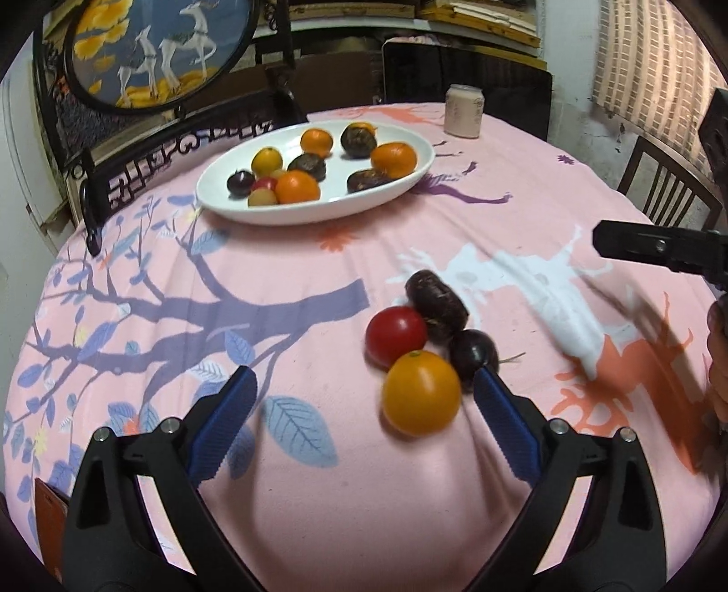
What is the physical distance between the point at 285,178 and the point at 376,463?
0.665 feet

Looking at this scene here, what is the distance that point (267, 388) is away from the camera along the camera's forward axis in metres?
0.13

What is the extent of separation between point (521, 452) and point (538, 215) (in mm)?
252

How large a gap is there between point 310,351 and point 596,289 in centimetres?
22.6

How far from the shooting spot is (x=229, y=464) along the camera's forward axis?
10.5 centimetres

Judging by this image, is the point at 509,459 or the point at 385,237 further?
the point at 385,237

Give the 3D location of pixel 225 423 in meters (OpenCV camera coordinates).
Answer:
(-0.047, 0.046, 0.080)

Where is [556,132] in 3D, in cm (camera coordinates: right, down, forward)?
(108.0, -87.3, 111.1)

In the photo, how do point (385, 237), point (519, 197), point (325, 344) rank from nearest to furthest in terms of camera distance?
point (325, 344) → point (385, 237) → point (519, 197)

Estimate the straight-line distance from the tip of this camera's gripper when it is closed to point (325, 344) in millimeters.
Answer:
31

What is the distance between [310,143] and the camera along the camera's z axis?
0.970ft

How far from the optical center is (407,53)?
6.208ft

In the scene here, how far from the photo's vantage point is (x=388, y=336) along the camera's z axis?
0.421 feet

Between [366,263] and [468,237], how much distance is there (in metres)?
0.09

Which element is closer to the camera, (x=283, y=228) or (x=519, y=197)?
(x=283, y=228)

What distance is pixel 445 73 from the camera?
1717 mm

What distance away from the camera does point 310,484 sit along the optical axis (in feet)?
0.33

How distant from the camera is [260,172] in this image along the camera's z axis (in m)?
0.26

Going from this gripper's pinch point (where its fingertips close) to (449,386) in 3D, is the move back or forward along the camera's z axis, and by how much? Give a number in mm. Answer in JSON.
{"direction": "back", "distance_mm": 25}

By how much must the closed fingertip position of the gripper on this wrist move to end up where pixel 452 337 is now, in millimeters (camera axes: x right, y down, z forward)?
(46, -10, 6)

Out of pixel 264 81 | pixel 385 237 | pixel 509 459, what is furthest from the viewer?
pixel 264 81

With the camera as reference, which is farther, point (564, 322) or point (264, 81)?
point (264, 81)

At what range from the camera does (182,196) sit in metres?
0.29

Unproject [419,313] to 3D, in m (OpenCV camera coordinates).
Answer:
(0.028, 0.012, 0.138)

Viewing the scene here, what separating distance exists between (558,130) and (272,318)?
172.7 centimetres

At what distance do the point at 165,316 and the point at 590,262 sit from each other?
0.35 m

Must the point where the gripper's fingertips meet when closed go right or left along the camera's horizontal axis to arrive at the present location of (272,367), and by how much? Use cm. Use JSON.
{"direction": "left", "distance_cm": 4.9}
